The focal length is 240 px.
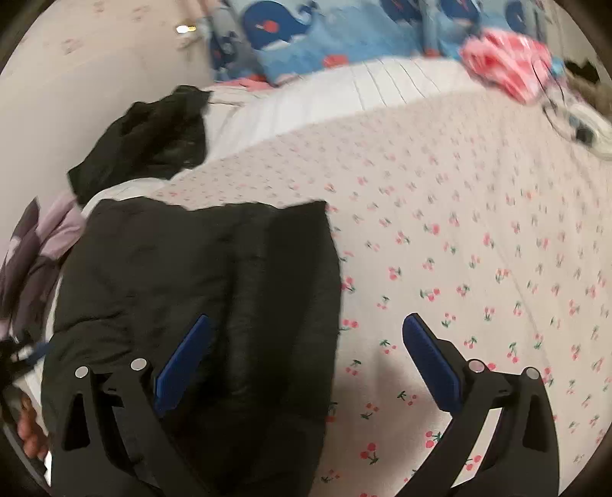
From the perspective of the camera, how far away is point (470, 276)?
0.183 m

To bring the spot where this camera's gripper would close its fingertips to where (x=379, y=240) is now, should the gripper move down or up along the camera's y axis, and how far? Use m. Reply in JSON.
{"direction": "up", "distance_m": 0.045}

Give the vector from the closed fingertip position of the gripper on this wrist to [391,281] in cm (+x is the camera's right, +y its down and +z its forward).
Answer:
(8.3, -0.4, 8.5)

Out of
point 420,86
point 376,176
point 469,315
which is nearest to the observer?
point 469,315

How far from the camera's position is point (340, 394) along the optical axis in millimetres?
163

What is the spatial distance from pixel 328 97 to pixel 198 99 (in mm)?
416

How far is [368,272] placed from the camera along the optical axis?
0.230 m

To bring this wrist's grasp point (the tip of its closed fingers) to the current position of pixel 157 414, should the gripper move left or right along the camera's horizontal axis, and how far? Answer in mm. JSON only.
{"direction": "left", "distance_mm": 41}

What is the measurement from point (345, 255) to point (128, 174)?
65.7 centimetres

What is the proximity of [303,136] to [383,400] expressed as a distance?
503mm

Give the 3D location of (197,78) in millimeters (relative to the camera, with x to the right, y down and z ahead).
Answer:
(-516, -832, 844)

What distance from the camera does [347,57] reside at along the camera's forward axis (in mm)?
664

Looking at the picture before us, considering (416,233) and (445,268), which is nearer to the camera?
(445,268)

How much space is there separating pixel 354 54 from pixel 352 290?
0.898 metres

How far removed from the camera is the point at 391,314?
0.193 m

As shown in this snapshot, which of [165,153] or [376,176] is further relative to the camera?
[165,153]

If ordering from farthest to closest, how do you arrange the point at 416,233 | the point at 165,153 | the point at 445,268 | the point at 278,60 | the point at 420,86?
the point at 278,60 → the point at 165,153 → the point at 420,86 → the point at 416,233 → the point at 445,268

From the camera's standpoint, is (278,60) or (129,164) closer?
(129,164)

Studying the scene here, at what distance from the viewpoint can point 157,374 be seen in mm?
59

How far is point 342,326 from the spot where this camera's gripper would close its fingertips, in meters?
0.087

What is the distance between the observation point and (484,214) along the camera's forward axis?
215 millimetres

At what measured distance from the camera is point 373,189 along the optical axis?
303 millimetres

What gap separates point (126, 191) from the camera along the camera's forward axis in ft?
1.596

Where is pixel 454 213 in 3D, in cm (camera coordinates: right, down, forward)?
(17.5, -4.0, 23.2)

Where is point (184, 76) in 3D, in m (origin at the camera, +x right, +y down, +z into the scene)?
(-0.592, -0.859, 0.831)

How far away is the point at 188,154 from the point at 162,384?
2.230 feet

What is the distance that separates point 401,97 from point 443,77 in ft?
0.628
